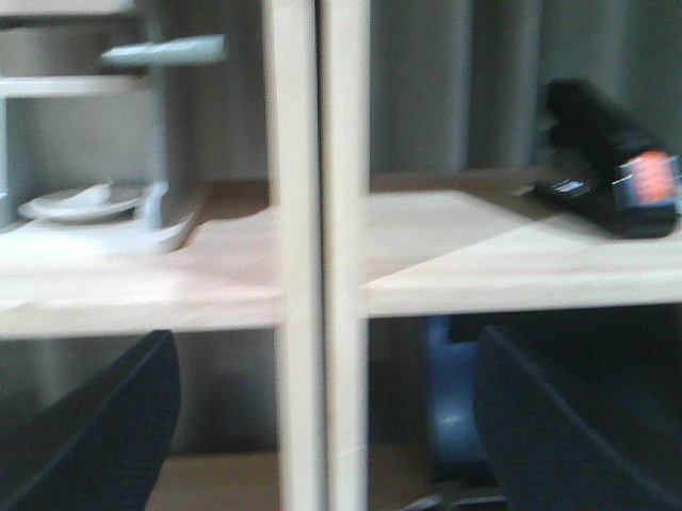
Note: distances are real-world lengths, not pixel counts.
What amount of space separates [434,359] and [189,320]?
0.377 m

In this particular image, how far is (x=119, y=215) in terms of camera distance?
0.415m

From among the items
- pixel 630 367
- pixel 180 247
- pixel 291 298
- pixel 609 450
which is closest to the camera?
pixel 609 450

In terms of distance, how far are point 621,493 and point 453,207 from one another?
0.370 metres

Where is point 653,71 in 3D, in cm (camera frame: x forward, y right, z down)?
(60.7, 37.3, -18.5)

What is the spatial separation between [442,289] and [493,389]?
0.176 m

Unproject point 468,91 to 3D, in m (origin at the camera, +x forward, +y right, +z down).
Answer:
(0.639, 0.169, -0.172)

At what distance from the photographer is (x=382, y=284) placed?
0.899ft

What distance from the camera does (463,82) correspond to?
620mm

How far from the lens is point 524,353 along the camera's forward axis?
102mm

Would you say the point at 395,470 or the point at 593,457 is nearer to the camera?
the point at 593,457

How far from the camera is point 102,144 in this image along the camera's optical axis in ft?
1.567

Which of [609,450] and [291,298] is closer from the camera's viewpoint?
[609,450]

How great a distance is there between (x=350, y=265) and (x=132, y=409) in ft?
0.592

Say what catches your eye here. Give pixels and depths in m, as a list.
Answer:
- dish (84, 203): 0.420 m
- vertical wooden post (317, 257): 0.263 m
- stapler (612, 175): 0.345 m

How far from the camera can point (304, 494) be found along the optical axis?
298 millimetres

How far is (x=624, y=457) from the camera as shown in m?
0.070

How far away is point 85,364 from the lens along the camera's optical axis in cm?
67.6
